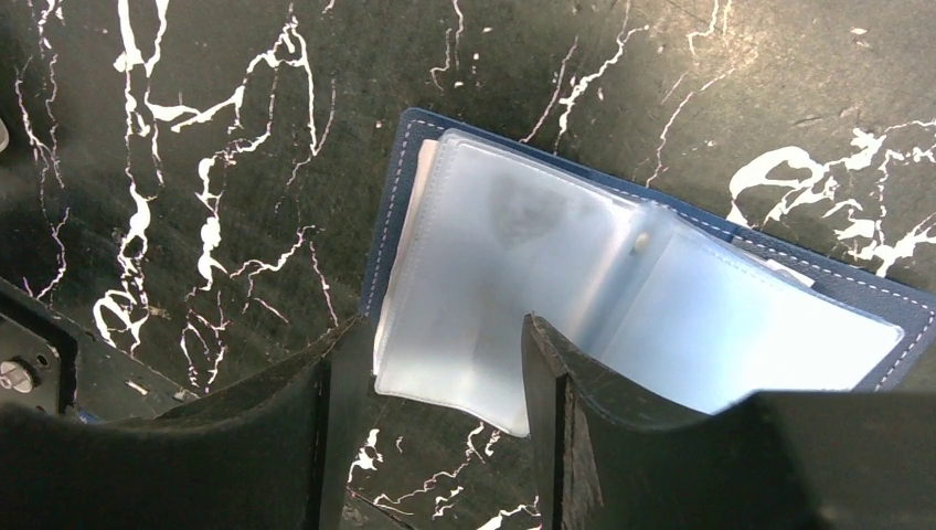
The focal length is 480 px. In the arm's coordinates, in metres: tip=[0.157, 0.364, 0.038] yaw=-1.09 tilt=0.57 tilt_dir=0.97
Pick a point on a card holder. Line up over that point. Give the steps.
Card holder: pixel (528, 242)
Going straight down, the gripper lands at: (451, 315)
Error right in the image ~ 0.024 m
Error up in the image ~ 0.027 m
Image right, in the arm's axes = (cos(yaw), sin(yaw)) = (cos(-1.09), sin(-1.09)) = (0.462, -0.887)
Image up, in the arm's axes = (-sin(yaw), cos(yaw)) = (0.887, 0.462)
Move = error right * image right + error up * image up = 0.024 * (0.462, -0.887) + 0.027 * (0.887, 0.462) = (0.035, -0.009) m
Target = tip + move = (0.157, 0.364) + (0.035, -0.009) = (0.192, 0.355) m
Distance to move = sqrt(0.035**2 + (-0.009)**2) = 0.036 m
Lined up to begin with (within 0.02 m)? 0.036 >= 0.02, so no
